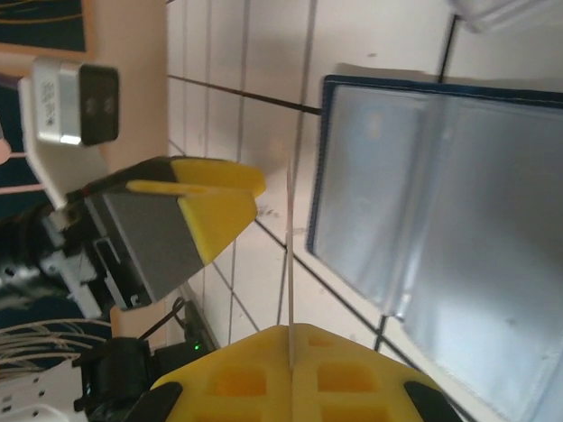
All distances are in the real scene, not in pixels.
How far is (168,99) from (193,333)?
14.35 inches

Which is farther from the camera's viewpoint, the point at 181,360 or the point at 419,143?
the point at 181,360

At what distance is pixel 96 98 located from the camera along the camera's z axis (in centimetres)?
19.1

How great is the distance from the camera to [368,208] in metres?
0.166

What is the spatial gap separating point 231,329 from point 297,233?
0.200 metres

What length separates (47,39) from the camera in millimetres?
524

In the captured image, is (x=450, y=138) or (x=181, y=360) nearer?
(x=450, y=138)

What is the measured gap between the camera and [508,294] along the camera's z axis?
0.112 metres

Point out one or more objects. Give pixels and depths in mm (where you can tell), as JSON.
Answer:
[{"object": "open wallet", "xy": [447, 236], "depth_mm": 130}, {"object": "card", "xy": [290, 254]}]

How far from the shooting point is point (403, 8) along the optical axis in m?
0.150

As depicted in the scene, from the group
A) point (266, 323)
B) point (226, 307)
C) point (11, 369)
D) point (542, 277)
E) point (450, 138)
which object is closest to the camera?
point (542, 277)

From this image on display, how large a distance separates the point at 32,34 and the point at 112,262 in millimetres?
518

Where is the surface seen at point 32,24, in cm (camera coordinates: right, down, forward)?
(-35.8, -26.8, 51.2)

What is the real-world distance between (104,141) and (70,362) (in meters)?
0.324

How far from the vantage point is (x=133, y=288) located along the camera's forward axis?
0.185 metres

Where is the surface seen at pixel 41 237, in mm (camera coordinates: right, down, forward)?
(-137, 15, 202)

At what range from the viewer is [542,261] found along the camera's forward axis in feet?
0.336

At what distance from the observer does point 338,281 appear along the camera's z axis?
20.9cm
